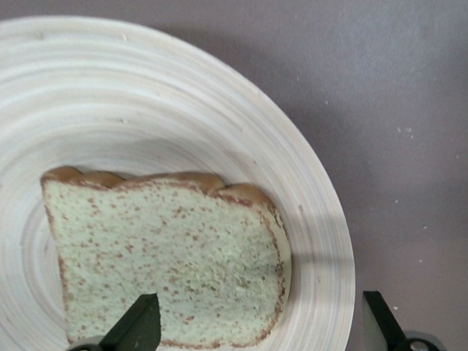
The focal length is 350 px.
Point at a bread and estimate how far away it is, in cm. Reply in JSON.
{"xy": [191, 239], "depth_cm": 19.8}
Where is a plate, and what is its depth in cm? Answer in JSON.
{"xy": [98, 93], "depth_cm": 18.7}
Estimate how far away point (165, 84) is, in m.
0.18
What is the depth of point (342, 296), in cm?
19.5
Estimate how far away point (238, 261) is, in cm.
19.9
